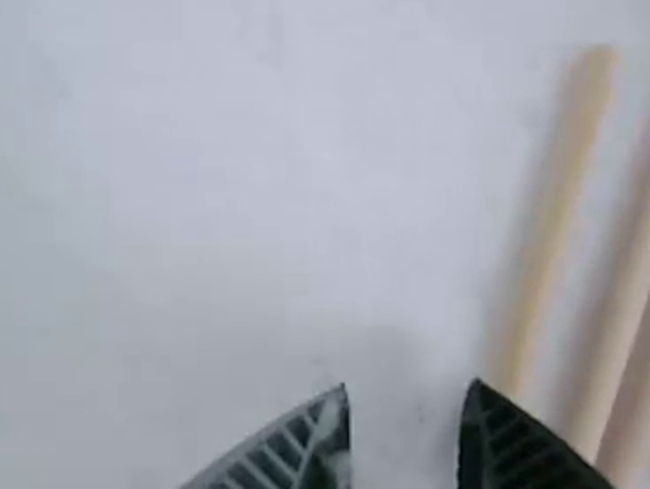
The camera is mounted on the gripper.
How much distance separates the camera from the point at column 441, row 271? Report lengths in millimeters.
I'd say 156 millimeters.
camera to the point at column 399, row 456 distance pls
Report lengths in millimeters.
The point at column 399, row 456 sits about 163 millimeters away.
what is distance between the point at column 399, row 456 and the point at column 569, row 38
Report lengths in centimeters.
It's about 8.8 centimeters.
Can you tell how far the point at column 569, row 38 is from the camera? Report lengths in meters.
0.147 meters, roughly.
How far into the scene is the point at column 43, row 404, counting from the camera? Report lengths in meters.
Close to 0.170 meters.
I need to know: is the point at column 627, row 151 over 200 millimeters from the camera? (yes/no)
no
